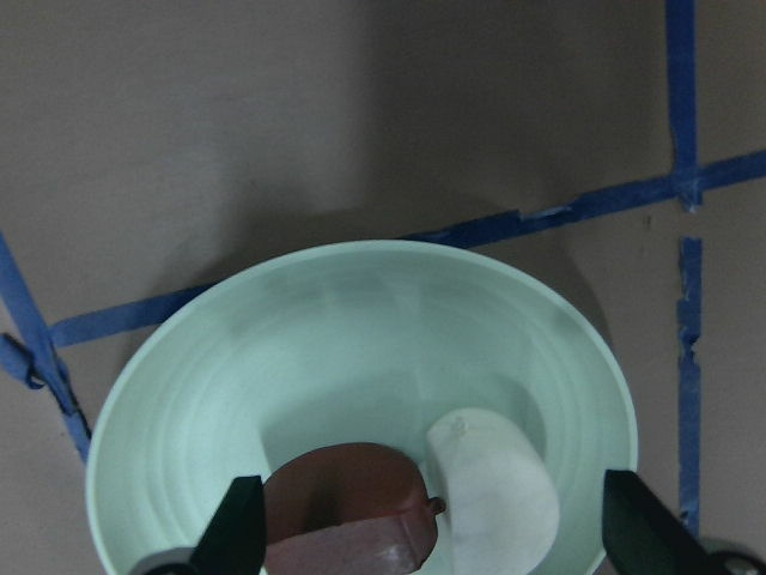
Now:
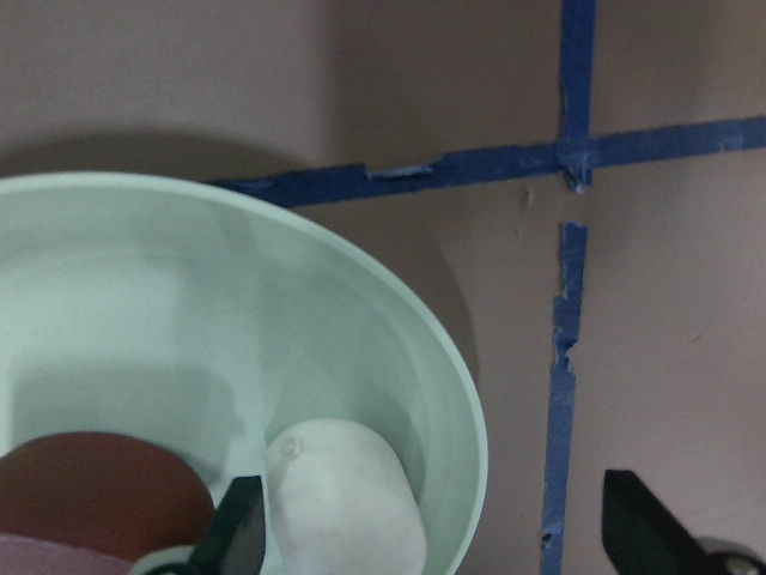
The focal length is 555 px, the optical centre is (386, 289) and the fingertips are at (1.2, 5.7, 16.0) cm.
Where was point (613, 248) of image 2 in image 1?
[726, 255]
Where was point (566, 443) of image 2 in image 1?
[696, 428]
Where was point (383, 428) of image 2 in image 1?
[522, 417]
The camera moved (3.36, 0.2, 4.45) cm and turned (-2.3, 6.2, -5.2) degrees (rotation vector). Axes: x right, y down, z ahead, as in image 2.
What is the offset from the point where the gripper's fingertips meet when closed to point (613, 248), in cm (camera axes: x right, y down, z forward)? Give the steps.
Same point in image 1: (726, 255)
Lens distortion: small
With the camera's turn undone = (726, 255) rotated by (2.3, -6.2, 5.2) degrees = (651, 262)
Disparity in x = 651 - 613 = 38 px
Pixels from centre = 651 - 386 = 265 px
Depth = (focal length · move right - pixels from centre · move ahead) / disparity = (555 · 3.36 - 265 · 4.45) / 38 = (1864.8 - 1179.25) / 38 = 685.55 / 38 = 18.0 cm
Right of the camera = (x - centre x) · depth / focal length = (613 - 386) · 18.0 / 555 = 7.4 cm
Down from the camera = (y - centre y) · depth / focal length = (248 - 289) · 18.0 / 555 = -1.3 cm
From the fingertips = (right, down, depth) - fingertips = (7.4, -1.3, 18.0) - (1.2, 5.7, 16.0) = (6.2, -7.0, 2.0) cm
Is that point where the fingertips would close? no
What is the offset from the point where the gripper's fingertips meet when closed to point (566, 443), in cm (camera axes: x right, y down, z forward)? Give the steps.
Same point in image 1: (696, 428)
Lens distortion: small
With the camera's turn undone = (696, 428) rotated by (2.3, -6.2, 5.2) degrees = (607, 421)
Disparity in x = 607 - 566 = 41 px
Pixels from centre = 607 - 386 = 221 px
Depth = (focal length · move right - pixels from centre · move ahead) / disparity = (555 · 3.36 - 221 · 4.45) / 41 = (1864.8 - 983.45) / 41 = 881.35 / 41 = 21.5 cm
Right of the camera = (x - centre x) · depth / focal length = (566 - 386) · 21.5 / 555 = 7.0 cm
Down from the camera = (y - centre y) · depth / focal length = (443 - 289) · 21.5 / 555 = 6.0 cm
From the fingertips = (right, down, depth) - fingertips = (7.0, 6.0, 21.5) - (1.2, 5.7, 16.0) = (5.8, 0.3, 5.5) cm
Is that point where the fingertips would close? no
